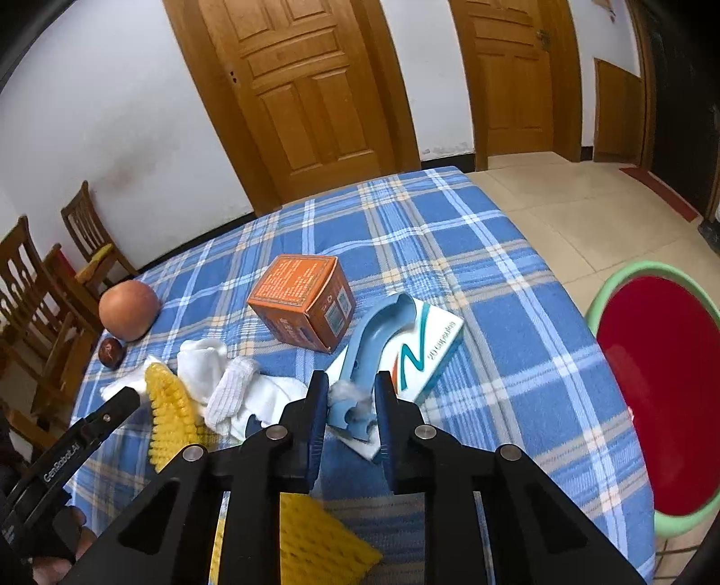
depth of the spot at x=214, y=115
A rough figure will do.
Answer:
About 102 centimetres from the camera.
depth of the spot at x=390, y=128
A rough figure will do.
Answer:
About 135 centimetres from the camera.
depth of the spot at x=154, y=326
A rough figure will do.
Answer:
About 25 centimetres from the camera.
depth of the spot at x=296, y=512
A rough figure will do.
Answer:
About 9 centimetres from the camera.
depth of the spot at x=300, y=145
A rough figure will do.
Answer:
About 143 centimetres from the camera.
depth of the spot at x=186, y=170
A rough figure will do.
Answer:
About 120 centimetres from the camera.
